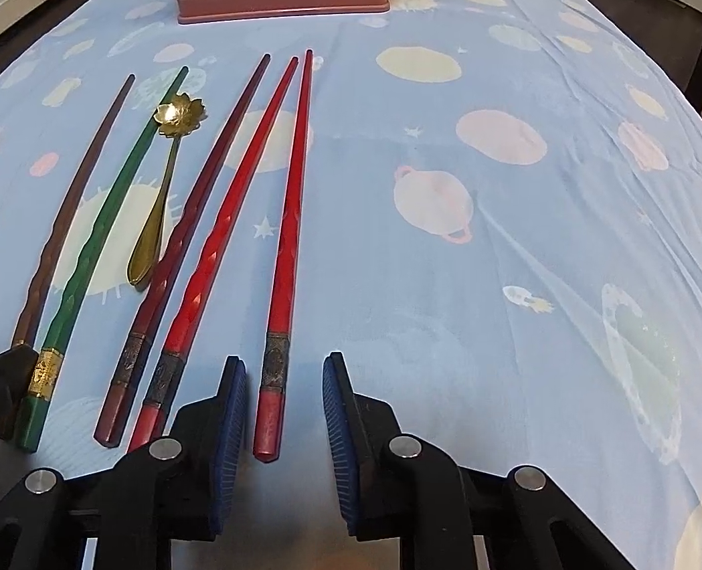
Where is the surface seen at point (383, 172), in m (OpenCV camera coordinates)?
(0.015, -0.049, 0.179)

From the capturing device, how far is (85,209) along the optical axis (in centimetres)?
16.5

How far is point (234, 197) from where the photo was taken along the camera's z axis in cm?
16.7

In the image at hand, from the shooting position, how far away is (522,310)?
5.65 inches

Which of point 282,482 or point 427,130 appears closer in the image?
point 282,482

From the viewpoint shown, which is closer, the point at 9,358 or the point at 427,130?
the point at 9,358

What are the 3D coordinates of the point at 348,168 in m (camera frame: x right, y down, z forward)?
(0.000, -0.052, 0.180)

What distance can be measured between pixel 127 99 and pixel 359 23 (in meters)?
0.18

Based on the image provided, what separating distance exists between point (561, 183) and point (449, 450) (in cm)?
13.8

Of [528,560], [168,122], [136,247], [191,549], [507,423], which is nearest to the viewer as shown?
[528,560]

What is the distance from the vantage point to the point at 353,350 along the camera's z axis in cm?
13.4

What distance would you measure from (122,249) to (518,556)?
170 mm

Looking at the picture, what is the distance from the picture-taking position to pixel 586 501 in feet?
0.35

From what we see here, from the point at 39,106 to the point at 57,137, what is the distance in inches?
2.65

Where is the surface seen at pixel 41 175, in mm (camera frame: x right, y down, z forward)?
(-171, -61, 179)

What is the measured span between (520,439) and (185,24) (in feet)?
1.23

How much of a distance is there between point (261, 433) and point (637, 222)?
0.19 meters

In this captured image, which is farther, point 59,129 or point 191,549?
point 59,129

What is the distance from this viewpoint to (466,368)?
13.1 centimetres

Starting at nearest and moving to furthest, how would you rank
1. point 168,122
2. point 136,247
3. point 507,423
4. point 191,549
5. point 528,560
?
point 528,560, point 191,549, point 507,423, point 136,247, point 168,122

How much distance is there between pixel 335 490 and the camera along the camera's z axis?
0.11 meters

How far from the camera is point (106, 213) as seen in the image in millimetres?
162

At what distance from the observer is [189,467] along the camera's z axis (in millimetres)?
73
